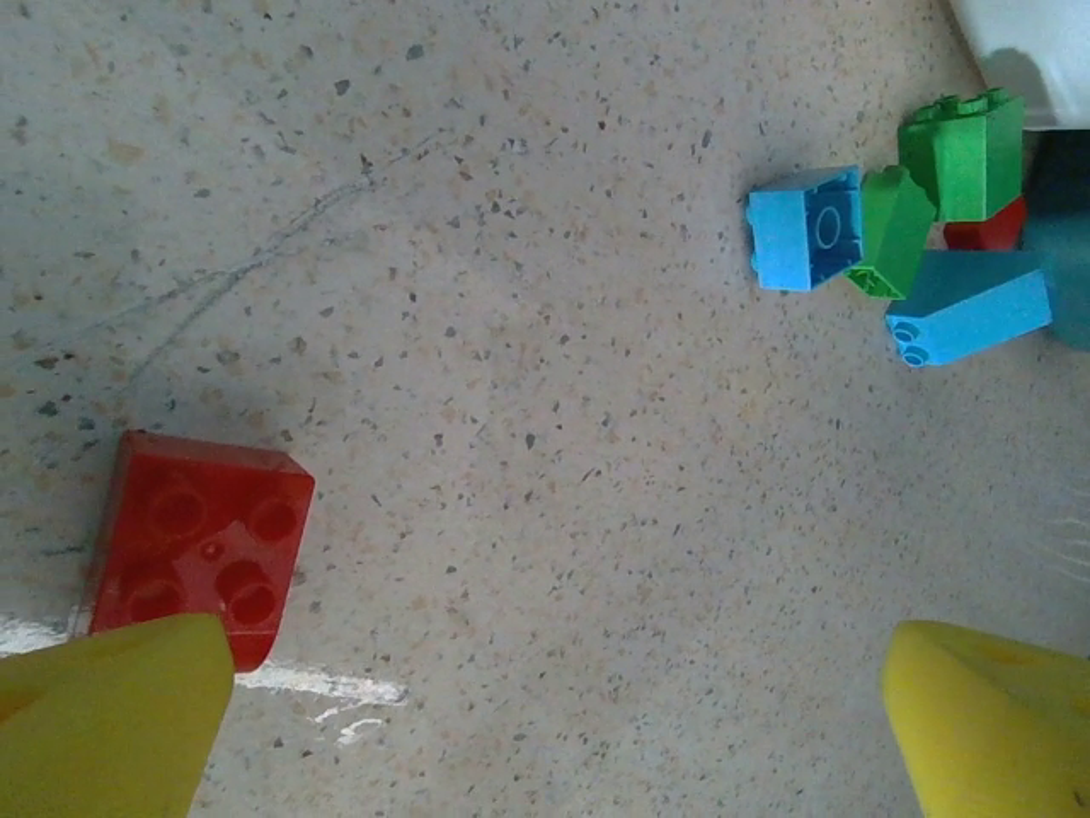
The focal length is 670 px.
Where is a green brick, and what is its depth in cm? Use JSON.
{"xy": [959, 145], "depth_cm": 24.4}
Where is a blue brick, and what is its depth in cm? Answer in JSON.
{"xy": [804, 217], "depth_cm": 19.6}
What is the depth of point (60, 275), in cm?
11.3
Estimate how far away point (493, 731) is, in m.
0.192
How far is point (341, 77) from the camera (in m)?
0.134
